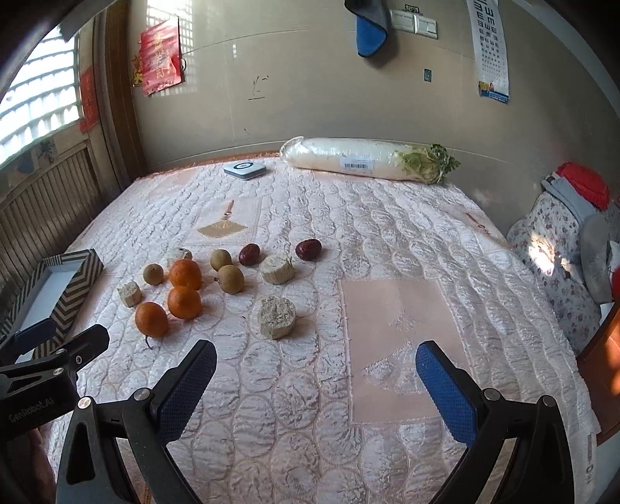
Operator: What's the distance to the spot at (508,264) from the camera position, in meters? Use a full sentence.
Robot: The estimated depth of the spot at (508,264) from the camera is 0.224 meters.
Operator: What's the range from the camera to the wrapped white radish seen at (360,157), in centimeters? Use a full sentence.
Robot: Seen from the camera, the wrapped white radish seen at (360,157) lies at a depth of 37.6 centimeters.
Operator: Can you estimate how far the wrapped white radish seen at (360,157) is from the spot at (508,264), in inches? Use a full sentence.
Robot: Going straight from the spot at (508,264) to the wrapped white radish seen at (360,157) covers 11.6 inches.
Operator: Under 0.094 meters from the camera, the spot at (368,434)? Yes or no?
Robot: no
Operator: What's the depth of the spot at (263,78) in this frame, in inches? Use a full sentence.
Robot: Relative to the camera, the spot at (263,78) sits at a depth of 21.3 inches.
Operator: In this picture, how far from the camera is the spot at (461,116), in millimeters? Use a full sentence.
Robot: Looking through the camera, the spot at (461,116) is about 599 millimeters away.
